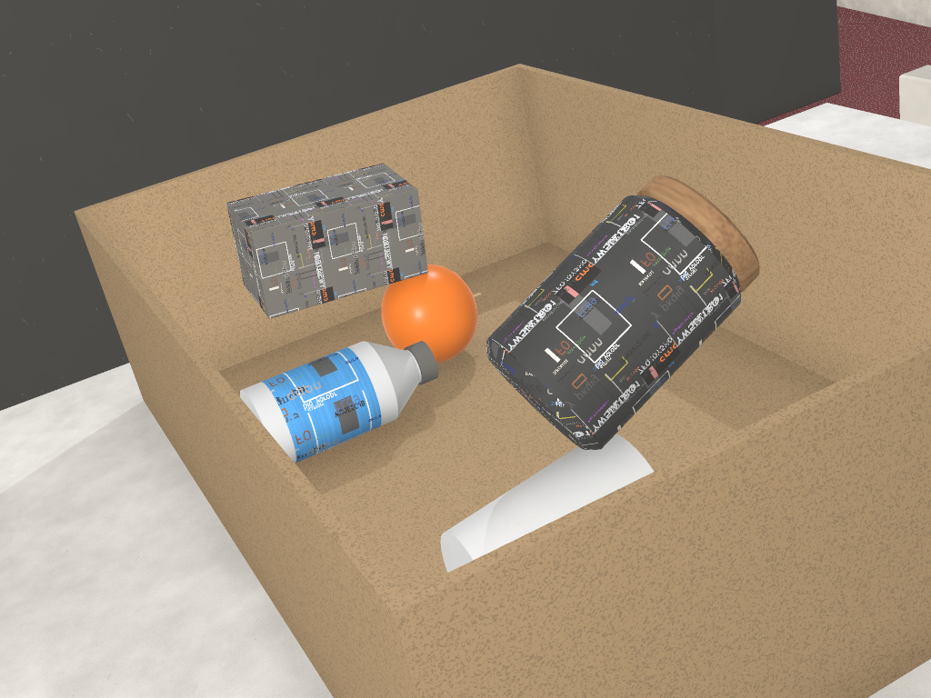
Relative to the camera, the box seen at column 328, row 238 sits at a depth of 0.847 metres.
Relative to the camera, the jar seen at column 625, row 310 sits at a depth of 0.579 metres.
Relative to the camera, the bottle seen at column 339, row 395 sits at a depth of 0.813 metres.
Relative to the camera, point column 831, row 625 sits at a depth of 0.521 metres.
